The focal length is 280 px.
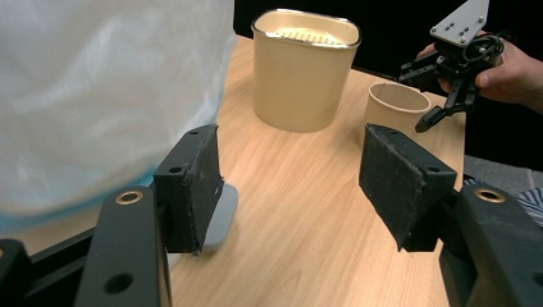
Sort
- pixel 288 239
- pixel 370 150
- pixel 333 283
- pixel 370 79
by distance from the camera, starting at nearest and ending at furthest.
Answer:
pixel 370 150 → pixel 333 283 → pixel 288 239 → pixel 370 79

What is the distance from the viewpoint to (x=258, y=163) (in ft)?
1.14

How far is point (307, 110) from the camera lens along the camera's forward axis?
0.38m

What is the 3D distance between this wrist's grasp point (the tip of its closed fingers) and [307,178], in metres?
0.23

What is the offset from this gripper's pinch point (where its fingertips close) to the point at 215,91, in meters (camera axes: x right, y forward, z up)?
(-0.043, 0.055, 0.039)

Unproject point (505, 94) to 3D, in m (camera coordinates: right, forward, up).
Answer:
(0.324, 0.382, 0.083)

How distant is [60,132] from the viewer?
96 millimetres

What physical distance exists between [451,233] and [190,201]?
2.78 inches

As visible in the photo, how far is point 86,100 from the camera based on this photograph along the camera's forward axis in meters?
0.10

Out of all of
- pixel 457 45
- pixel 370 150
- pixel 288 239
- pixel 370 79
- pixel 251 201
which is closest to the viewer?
pixel 370 150

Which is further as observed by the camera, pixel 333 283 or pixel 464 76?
pixel 464 76

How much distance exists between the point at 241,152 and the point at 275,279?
6.64 inches

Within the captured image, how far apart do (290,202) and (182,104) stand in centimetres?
19.4

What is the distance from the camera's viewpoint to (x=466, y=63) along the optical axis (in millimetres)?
352

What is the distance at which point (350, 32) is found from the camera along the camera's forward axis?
0.40 metres

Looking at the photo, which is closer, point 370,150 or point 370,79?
point 370,150

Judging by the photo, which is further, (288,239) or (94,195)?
(288,239)

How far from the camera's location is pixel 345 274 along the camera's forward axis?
247mm

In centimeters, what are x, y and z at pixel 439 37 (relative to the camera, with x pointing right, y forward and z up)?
(21.1, 34.6, 14.6)

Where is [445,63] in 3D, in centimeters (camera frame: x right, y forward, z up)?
(24.1, 38.3, 12.6)

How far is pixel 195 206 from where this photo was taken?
8.1cm

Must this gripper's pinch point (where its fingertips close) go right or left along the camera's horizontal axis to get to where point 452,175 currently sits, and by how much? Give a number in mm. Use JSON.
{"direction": "right", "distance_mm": 39}

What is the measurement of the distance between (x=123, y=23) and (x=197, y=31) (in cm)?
4.1

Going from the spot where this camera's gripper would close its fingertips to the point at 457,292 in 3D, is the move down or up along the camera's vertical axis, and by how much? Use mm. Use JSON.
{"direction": "down", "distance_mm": 30}

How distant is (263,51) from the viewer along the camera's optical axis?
35.0 cm

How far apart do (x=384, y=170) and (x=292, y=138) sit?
30.2 cm

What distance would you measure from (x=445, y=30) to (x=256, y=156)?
0.932 ft
